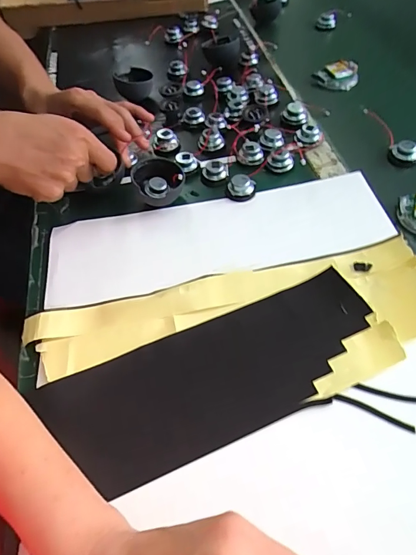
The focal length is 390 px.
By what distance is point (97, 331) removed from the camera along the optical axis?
1.207ft

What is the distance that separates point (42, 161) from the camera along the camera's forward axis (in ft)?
1.260

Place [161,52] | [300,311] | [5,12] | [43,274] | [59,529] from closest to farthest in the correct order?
[59,529] → [300,311] → [43,274] → [161,52] → [5,12]

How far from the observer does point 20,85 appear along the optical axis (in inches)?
21.81

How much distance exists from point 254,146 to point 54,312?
0.315 m

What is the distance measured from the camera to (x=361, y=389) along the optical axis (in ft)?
1.045

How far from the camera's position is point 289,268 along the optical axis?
39.7 cm

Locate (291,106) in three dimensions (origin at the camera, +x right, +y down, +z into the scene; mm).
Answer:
(117, -239, 546)

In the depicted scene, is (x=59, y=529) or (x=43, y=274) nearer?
(x=59, y=529)

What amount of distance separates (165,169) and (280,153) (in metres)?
0.149

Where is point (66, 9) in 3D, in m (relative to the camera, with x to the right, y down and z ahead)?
(-0.294, -0.557, 0.808)

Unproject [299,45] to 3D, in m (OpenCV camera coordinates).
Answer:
(0.308, -0.787, 1.319)

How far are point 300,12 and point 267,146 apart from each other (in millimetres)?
1043

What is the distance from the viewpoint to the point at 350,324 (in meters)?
0.344

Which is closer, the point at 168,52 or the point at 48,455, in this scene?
the point at 48,455

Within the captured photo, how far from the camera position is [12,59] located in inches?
24.46

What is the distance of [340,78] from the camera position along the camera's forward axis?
2.054 feet

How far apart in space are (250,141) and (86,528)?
1.482 ft

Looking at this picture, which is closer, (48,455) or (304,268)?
(48,455)

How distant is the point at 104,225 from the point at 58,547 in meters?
0.326

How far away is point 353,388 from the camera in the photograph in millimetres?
319

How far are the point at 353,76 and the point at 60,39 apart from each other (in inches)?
22.39

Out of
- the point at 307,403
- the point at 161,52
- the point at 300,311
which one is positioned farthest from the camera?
the point at 161,52
